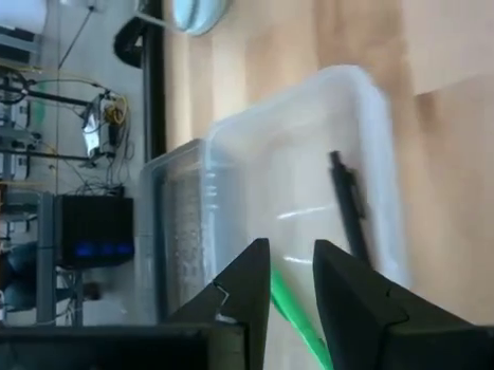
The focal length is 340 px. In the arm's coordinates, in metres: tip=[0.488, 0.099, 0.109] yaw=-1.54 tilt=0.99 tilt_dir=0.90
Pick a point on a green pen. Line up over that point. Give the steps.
Green pen: at (284, 300)
Spot straight below the gripper: (394, 257)
Error right in the picture ~ -0.088 m
Error up in the picture ~ -0.024 m
Picture right, in the arm's axes = (cos(yaw), sin(yaw)) = (cos(-1.54), sin(-1.54)) = (0.031, -1.000)
Picture up, in the arm's axes = (-sin(yaw), cos(yaw)) = (1.000, 0.031)
Move = error right * picture right + error up * picture up = -0.088 * (0.031, -1.000) + (-0.024) * (1.000, 0.031) = (-0.027, 0.087) m
Target = tip + move = (0.488, 0.099) + (-0.027, 0.087) = (0.461, 0.186) m
Length of the move = sqrt((-0.027)**2 + 0.087**2) = 0.091 m
Already lined up (within 0.02 m)? 0.091 >= 0.02, so no
